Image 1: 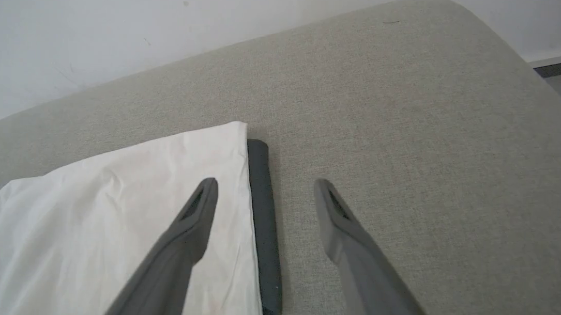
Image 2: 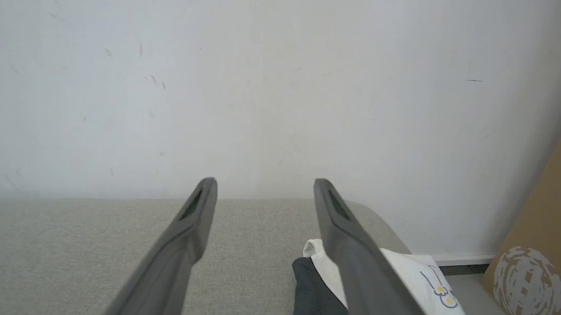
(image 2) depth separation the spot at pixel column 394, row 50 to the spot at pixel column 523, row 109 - 7.9 cm
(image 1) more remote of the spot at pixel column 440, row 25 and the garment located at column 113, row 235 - the spot at pixel column 440, row 25
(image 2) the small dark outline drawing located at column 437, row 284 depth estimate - 29.6 cm
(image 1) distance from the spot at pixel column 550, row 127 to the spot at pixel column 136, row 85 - 52.1 cm
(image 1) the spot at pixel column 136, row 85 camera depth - 41.4 cm
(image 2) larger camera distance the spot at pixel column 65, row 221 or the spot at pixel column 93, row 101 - the spot at pixel column 93, row 101
